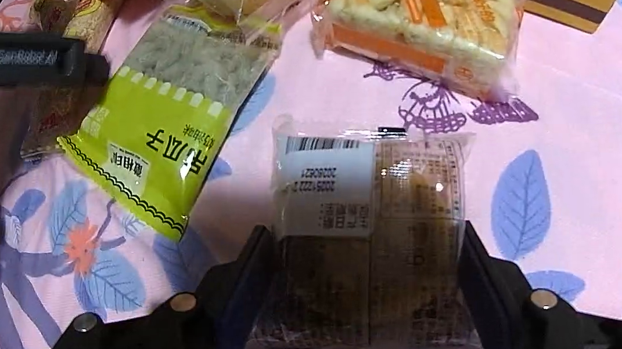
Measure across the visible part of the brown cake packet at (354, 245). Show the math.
True size ≈ 5.5 cm
Opposite edges: (280, 245), (459, 245)
Size in pixels = 459 − 280 = 179 px
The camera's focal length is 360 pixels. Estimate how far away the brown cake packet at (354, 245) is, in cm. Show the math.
Depth = focal length × true size ÷ size in pixels = 360 × 5.5 ÷ 179 = 11.1 cm
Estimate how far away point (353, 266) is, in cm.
10.1
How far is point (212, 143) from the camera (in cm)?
13.3
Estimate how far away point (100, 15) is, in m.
0.171
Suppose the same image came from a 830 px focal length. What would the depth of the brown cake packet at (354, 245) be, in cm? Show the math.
Depth = focal length × true size ÷ size in pixels = 830 × 5.5 ÷ 179 = 25.5 cm
